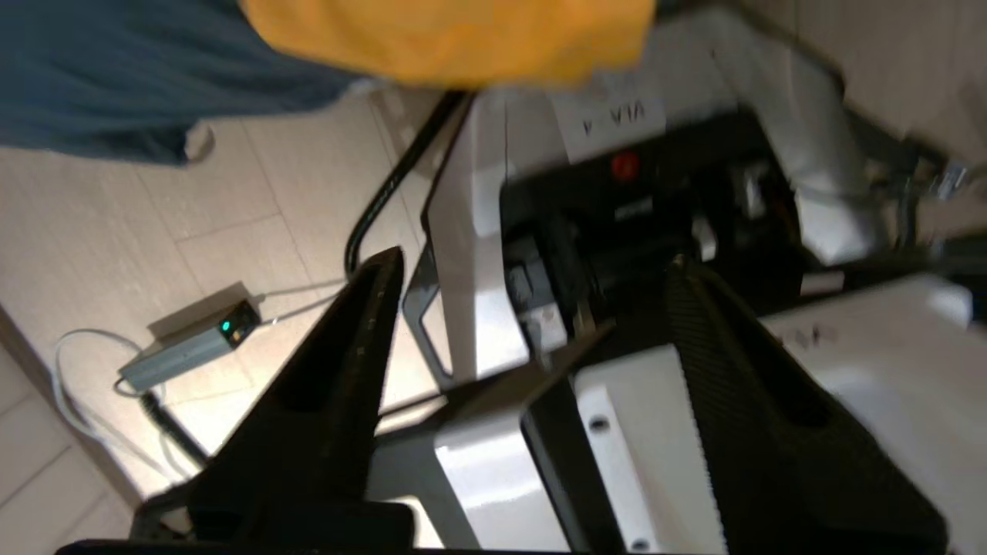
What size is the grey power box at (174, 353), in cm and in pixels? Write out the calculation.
Actual size ≈ 30.8 cm
Edges: (122, 377), (259, 316)
Size in pixels = √((259 - 122)² + (377 - 316)²) = 150 px
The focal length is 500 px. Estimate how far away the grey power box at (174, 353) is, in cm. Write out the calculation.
Depth = focal length · actual size / size in pixels = 500 · 30.8 / 150 = 102.7 cm
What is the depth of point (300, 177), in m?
0.87
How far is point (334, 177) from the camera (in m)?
0.87
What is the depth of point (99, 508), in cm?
121.5
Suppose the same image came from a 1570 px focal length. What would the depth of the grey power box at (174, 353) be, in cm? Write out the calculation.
Depth = focal length · actual size / size in pixels = 1570 · 30.8 / 150 = 322.4 cm
